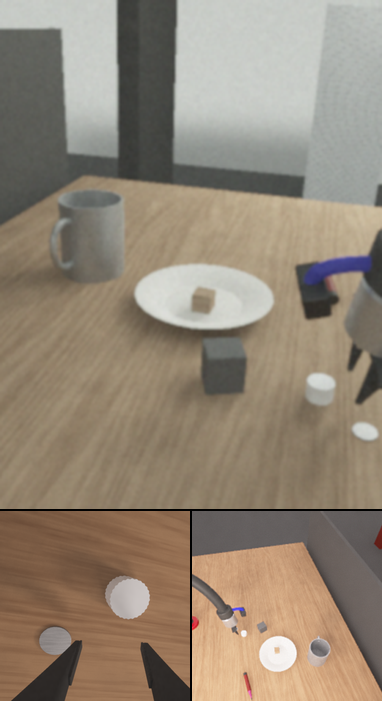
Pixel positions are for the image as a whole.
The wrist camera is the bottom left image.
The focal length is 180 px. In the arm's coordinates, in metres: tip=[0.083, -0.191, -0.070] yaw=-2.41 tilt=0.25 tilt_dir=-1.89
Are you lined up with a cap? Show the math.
Cap: pixel (127, 596)
Going straight down, the gripper lands at: (105, 629)
Gap right in the image ≈ 0.011 m
Gap up in the image ≈ 0.030 m
Image right, in the arm's axes = (cos(yaw), sin(yaw)) = (cos(-2.41), sin(-2.41)) = (-0.744, -0.668)
Image up, in the arm's axes = (-sin(yaw), cos(yaw)) = (0.668, -0.744)
Move = gap right × image right + gap up × image up = 0.011 × (-0.744, -0.668) + 0.030 × (0.668, -0.744) = (0.012, -0.030) m
New position = tip + move = (0.083, -0.191) + (0.012, -0.030) = (0.095, -0.221) m
Distance to move = √(0.012² + (-0.030)²) = 0.032 m
Lined up (within 0.02 m)? 0.032 ≥ 0.02, so no
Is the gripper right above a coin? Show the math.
Coin: pixel (55, 640)
Going straight down, the gripper lands at: (105, 629)
Gap right in the image ≈ -0.038 m
Gap up in the image ≈ -0.005 m
Image right, in the arm's axes = (cos(yaw), sin(yaw)) = (cos(-2.41), sin(-2.41)) = (-0.744, -0.668)
Image up, in the arm's axes = (-sin(yaw), cos(yaw)) = (0.668, -0.744)
Move = gap right × image right + gap up × image up = -0.038 × (-0.744, -0.668) + (-0.005) × (0.668, -0.744) = (0.025, 0.029) m
New position = tip + move = (0.083, -0.191) + (0.025, 0.029) = (0.108, -0.162) m
Distance to move = √(0.025² + 0.029²) = 0.038 m
Lined up (within 0.02 m)? 0.038 ≥ 0.02, so no
